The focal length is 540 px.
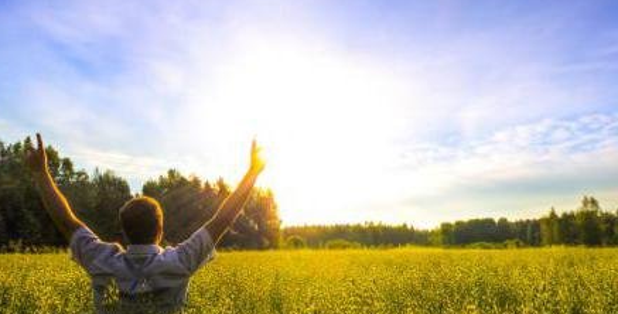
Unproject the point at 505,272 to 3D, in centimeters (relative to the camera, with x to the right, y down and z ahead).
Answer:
(313, 182, 857)

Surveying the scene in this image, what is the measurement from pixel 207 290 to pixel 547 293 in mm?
3778

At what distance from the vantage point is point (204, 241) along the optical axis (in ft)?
11.2

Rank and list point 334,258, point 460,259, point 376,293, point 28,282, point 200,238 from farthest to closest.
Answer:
point 334,258
point 460,259
point 28,282
point 376,293
point 200,238

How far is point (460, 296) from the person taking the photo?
253 inches

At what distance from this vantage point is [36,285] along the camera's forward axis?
20.9 ft

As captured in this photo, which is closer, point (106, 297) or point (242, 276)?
point (106, 297)

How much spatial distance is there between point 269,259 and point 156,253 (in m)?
11.5

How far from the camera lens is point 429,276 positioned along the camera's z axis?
770cm

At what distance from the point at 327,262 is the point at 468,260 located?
132 inches

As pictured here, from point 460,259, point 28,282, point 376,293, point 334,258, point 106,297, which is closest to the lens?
point 106,297

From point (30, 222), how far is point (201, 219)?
599 inches

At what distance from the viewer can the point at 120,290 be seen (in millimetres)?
3606

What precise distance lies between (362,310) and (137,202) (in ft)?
6.19

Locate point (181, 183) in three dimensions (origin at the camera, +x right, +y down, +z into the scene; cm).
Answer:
(-1445, 290, 6167)

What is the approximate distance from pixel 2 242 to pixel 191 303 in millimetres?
49509

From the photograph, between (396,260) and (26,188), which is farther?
(26,188)

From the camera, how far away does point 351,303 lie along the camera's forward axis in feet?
15.5

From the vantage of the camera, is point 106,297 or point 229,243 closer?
point 106,297

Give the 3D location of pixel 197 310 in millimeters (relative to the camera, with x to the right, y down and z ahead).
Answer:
(-831, 1138, 4105)

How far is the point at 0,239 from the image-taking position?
156 feet

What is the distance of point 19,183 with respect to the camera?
53.1 meters

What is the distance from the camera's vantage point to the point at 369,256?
1653cm
